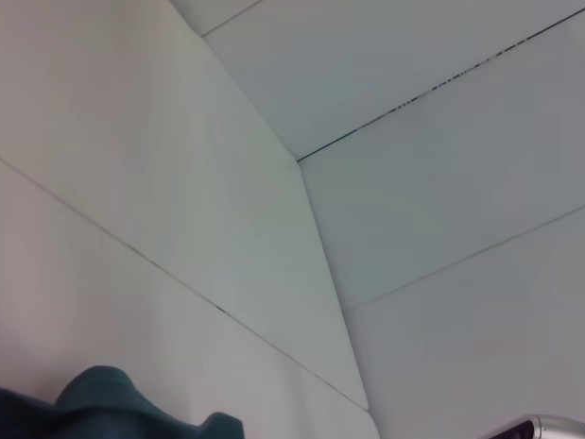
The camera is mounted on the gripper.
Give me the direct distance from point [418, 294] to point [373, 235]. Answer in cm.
Around 15.5 centimeters, point to point.
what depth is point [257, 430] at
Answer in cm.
I'd estimate 55.0 centimeters.
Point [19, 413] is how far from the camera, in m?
Looks like 0.280 meters.
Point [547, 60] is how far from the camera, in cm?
It's about 111.2 centimeters away.
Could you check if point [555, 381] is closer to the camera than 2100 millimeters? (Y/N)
Y
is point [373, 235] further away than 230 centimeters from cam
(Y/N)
N
